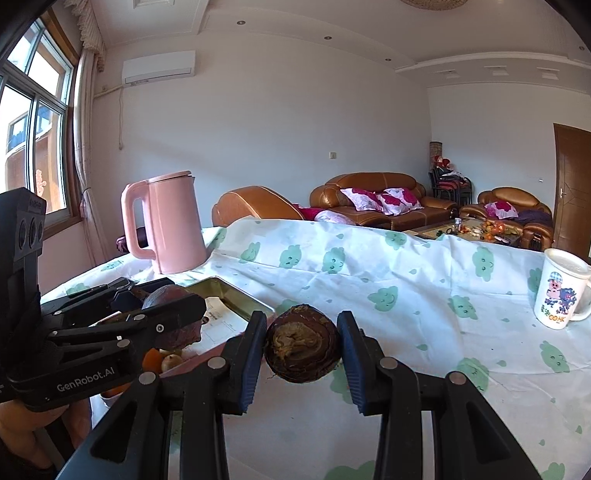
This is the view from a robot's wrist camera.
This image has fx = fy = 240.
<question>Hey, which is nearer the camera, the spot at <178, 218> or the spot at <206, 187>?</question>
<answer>The spot at <178, 218>.</answer>
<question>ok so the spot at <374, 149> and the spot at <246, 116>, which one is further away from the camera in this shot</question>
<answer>The spot at <374, 149>.</answer>
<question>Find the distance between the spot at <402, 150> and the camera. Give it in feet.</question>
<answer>11.6 feet.</answer>
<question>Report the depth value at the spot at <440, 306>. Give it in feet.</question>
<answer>0.9 feet.</answer>
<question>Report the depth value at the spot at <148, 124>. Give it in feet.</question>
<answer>6.1 feet.</answer>
